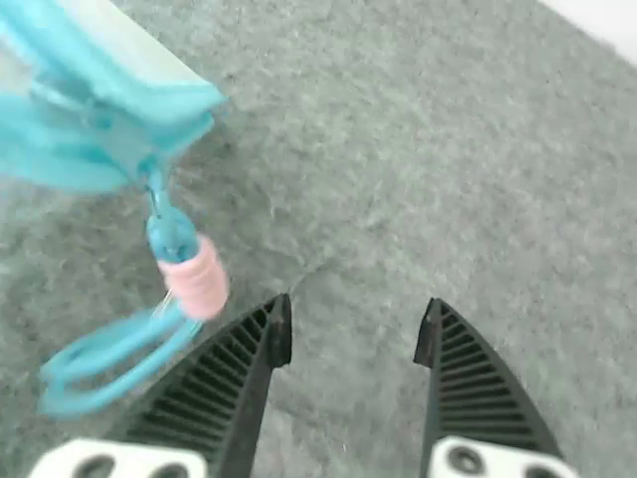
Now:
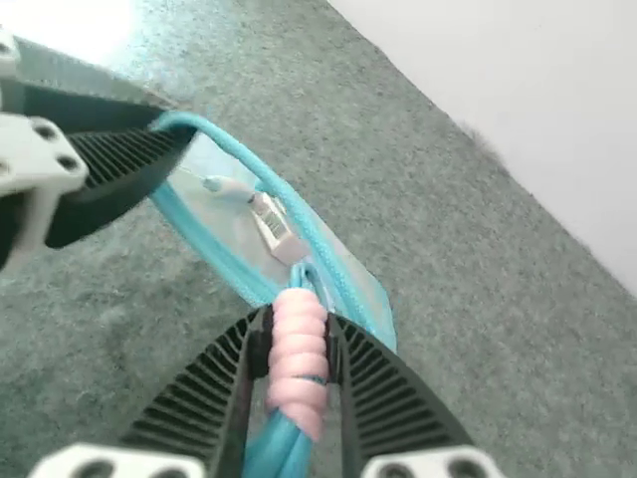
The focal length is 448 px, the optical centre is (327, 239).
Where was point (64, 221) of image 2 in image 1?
out of view
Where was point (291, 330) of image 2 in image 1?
moved
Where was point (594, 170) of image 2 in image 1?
out of view
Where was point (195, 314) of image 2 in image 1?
[113, 247]
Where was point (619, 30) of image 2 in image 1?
out of view
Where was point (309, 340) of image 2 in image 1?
moved
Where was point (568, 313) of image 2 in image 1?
[598, 133]
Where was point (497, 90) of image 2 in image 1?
out of view
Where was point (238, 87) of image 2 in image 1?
out of view
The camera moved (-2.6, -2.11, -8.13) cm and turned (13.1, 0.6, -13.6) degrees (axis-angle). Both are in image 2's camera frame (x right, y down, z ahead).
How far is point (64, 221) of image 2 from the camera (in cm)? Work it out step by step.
Same point in image 1: out of view, so can't triangulate
Estimated depth ≈ 12.1 cm
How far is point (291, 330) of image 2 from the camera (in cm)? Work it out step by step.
Same point in image 1: it moved, so can't triangulate
Estimated depth ≈ 12.4 cm
